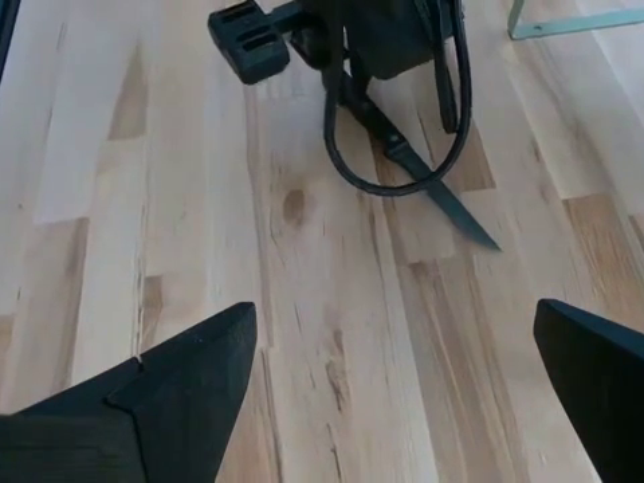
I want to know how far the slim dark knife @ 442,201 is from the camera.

31.8 cm

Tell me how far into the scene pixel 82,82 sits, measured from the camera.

40.6 cm

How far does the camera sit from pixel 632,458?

7.0 cm

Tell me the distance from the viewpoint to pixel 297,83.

38.1 cm

